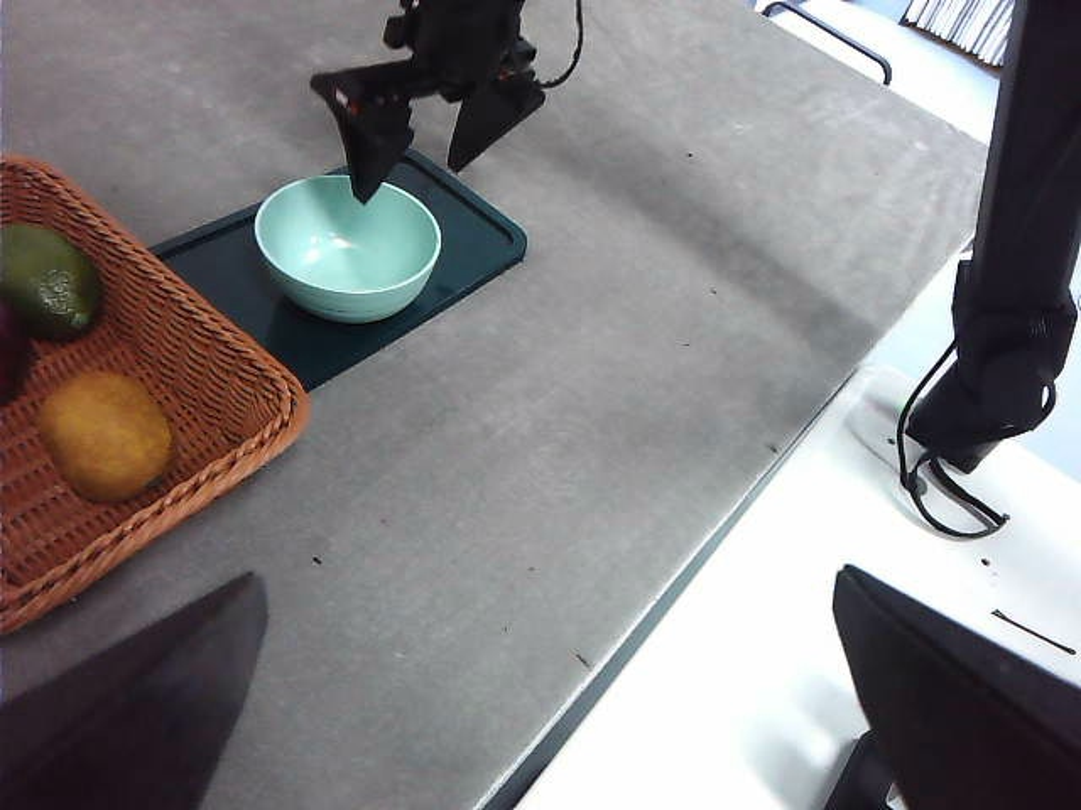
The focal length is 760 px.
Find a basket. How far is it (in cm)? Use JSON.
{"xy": [233, 405], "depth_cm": 44.5}
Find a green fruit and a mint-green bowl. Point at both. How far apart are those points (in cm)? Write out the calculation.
Green fruit: at (51, 282), depth ≈ 43.9 cm
Mint-green bowl: at (350, 262), depth ≈ 57.1 cm
Offset in the image plane ≈ 14.0 cm
Depth offset = 57.1 - 43.9 = 13.2 cm
Distance = √(offset in the image plane² + depth offset²) = √(14.0² + 13.2²) = 19.2 cm
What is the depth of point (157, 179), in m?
0.59
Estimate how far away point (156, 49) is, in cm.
69.4
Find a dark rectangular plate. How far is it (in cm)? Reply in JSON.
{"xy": [215, 257], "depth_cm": 55.3}
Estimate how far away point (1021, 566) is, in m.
0.52
